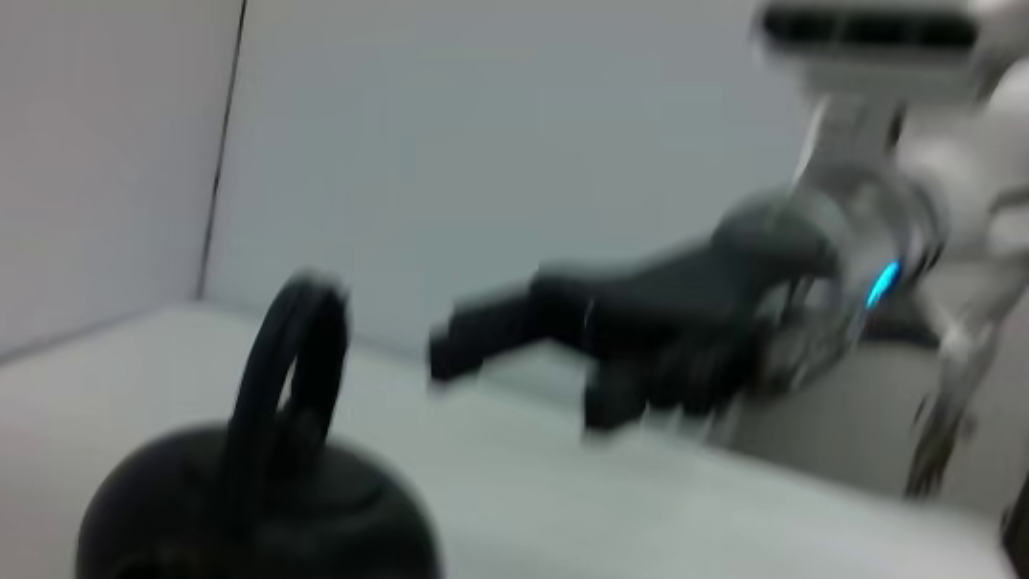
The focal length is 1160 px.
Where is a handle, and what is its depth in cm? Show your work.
Position in the image: (303, 332)
Opposite edges: (247, 532), (322, 282)
Apparent size = sqrt((322 - 247)^2 + (532 - 282)^2) = 261 px
Actual size ≈ 9.1 cm
Distance from the camera = focal length * actual size / apparent size = 1160 * 9.1 / 261 = 40.4 cm
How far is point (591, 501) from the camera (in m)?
0.69
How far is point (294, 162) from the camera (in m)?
0.86
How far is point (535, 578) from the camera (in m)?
0.58
